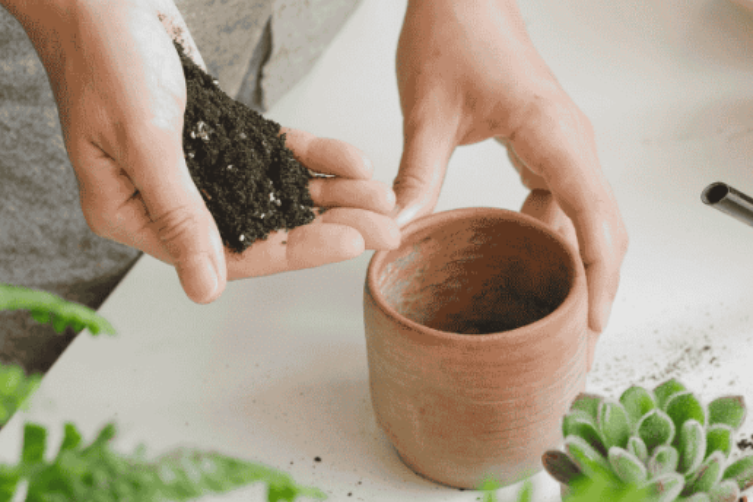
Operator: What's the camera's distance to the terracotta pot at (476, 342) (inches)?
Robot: 22.5
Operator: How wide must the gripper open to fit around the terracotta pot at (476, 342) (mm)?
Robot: 90
